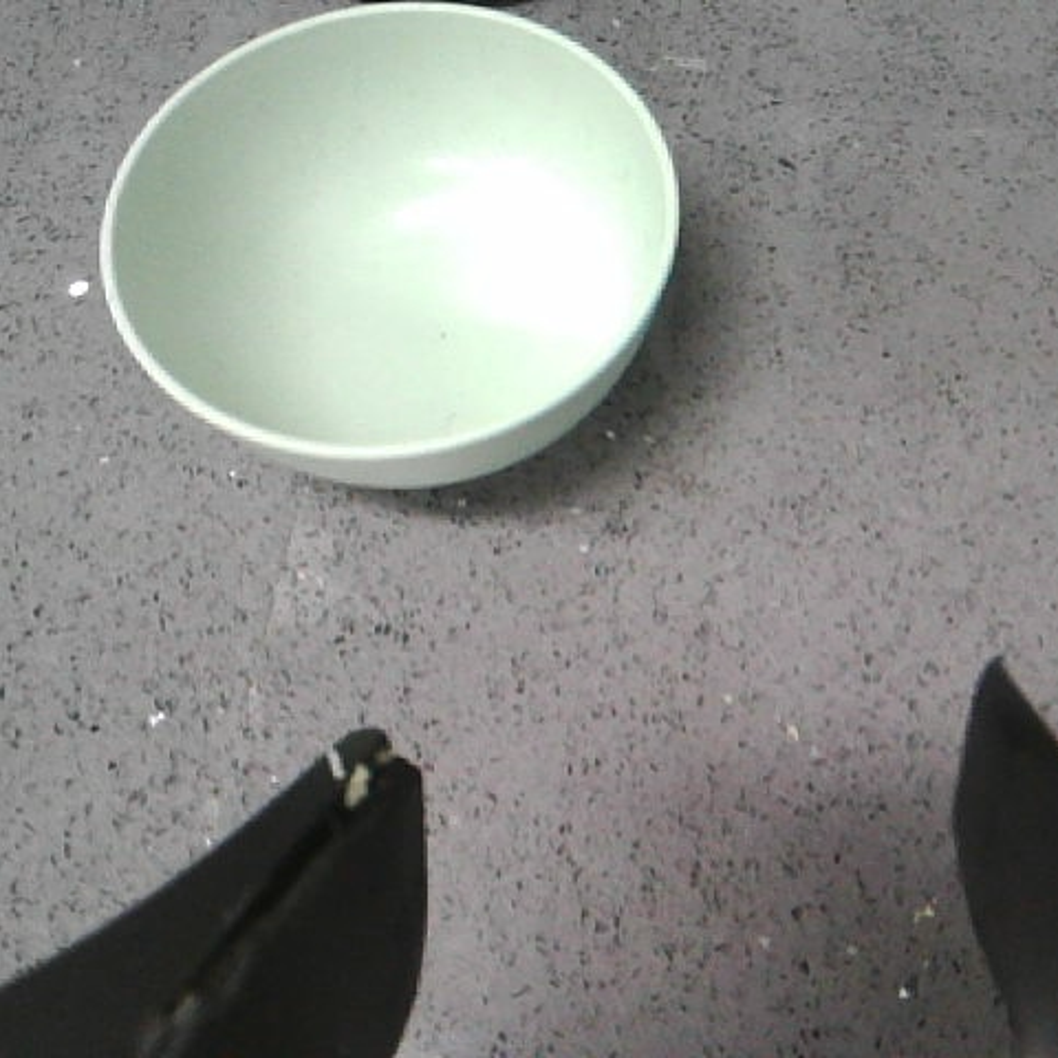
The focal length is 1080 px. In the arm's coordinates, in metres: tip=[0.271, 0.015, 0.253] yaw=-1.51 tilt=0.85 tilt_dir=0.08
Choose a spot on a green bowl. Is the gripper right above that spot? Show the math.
Green bowl: at (391, 232)
Spot straight below the gripper: (706, 945)
Error right in the picture ≈ -0.085 m
Error up in the picture ≈ 0.193 m
Picture right, in the arm's axes = (cos(yaw), sin(yaw)) = (cos(-1.51), sin(-1.51)) = (0.061, -0.998)
Picture up, in the arm's axes = (-sin(yaw), cos(yaw)) = (0.998, 0.061)
Move = error right · picture right + error up · picture up = -0.085 · (0.061, -0.998) + 0.193 · (0.998, 0.061) = (0.187, 0.097) m
Goal = tip + move = (0.271, 0.015) + (0.187, 0.097) = (0.458, 0.112) m
Distance to move = √(0.187² + 0.097²) = 0.211 m
Lined up (within 0.02 m)? 0.211 ≥ 0.02, so no
